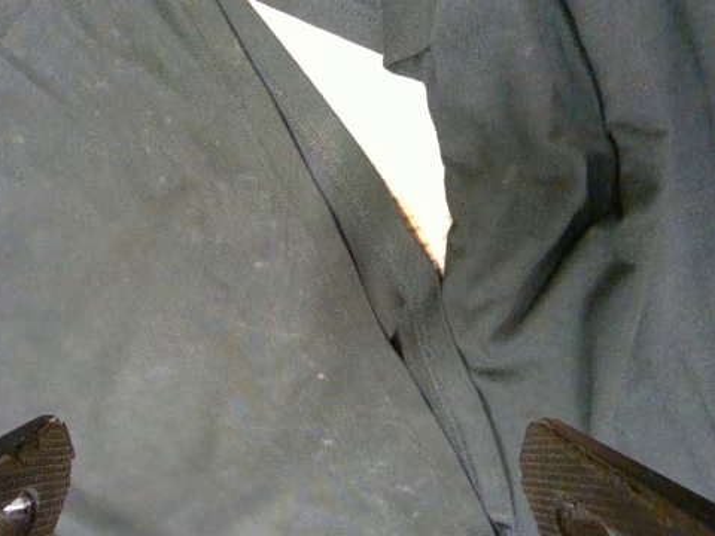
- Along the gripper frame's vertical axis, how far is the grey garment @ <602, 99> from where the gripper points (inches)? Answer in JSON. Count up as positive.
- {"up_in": 2.1}
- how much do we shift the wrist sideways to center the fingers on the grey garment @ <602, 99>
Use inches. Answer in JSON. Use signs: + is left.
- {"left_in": -4.6}
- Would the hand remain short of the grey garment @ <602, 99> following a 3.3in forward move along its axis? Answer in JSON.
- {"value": true}
